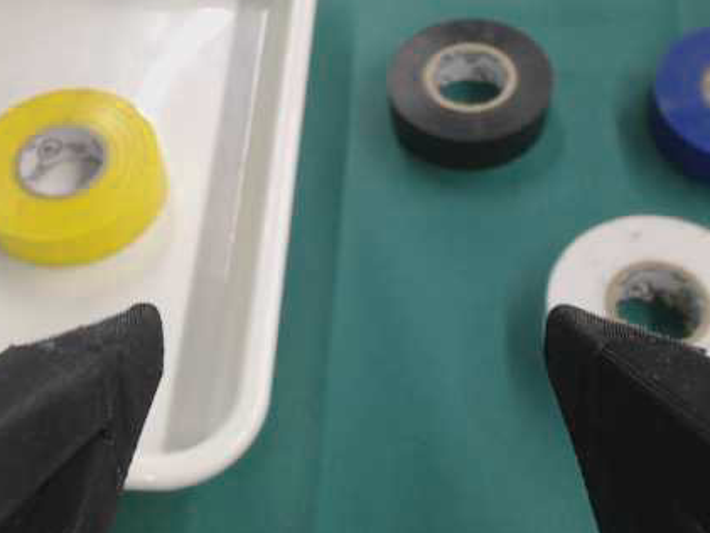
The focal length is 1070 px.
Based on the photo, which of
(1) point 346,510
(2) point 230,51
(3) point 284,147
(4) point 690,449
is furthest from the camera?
(2) point 230,51

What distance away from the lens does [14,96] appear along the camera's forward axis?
0.47m

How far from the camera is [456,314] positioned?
0.40 meters

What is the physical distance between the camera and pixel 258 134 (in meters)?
0.44

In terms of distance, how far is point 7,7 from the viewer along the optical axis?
1.629 feet

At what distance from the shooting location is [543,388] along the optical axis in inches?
14.98

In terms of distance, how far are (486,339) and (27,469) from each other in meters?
0.29

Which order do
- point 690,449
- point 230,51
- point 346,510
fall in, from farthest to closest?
1. point 230,51
2. point 346,510
3. point 690,449

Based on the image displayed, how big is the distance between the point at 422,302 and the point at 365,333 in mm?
25

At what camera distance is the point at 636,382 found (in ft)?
0.41

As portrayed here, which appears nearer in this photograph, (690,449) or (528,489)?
(690,449)

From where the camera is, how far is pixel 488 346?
0.39 metres

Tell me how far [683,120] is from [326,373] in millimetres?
172

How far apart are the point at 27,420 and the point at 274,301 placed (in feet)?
0.81

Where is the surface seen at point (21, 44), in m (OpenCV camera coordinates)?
(-0.150, -0.100, 0.482)

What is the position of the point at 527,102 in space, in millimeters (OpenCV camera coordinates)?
(69, -66, 431)

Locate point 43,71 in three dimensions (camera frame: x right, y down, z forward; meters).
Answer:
(-0.137, -0.086, 0.473)

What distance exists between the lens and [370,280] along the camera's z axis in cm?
40.8

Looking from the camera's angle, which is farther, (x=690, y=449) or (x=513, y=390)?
(x=513, y=390)

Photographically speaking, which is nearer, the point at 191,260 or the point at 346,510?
the point at 346,510

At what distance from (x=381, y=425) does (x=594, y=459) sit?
233mm

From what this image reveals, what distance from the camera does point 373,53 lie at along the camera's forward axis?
47.3 centimetres

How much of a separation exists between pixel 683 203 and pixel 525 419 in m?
0.12
